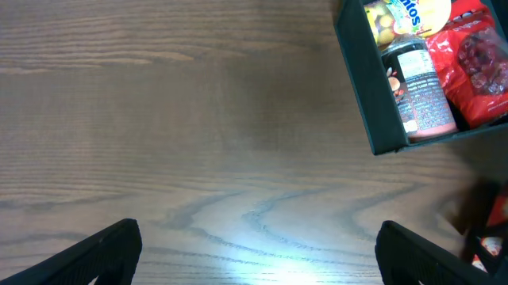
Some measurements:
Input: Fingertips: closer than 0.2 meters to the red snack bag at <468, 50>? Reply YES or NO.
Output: NO.
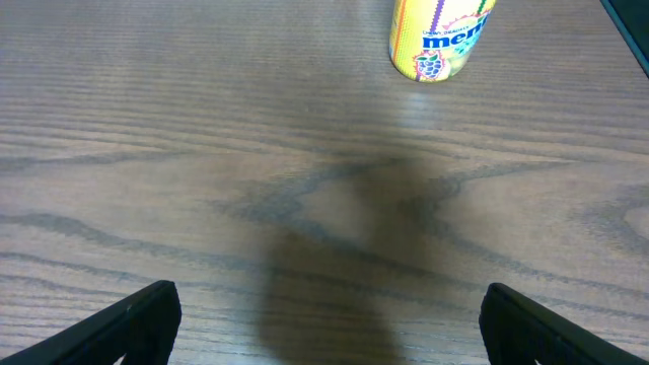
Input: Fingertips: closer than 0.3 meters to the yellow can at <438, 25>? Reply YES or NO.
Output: YES.
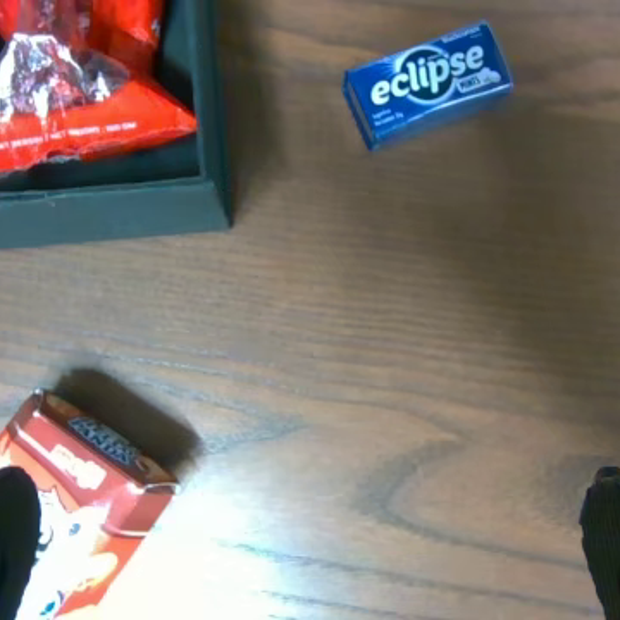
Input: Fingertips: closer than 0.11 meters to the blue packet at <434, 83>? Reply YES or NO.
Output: NO.
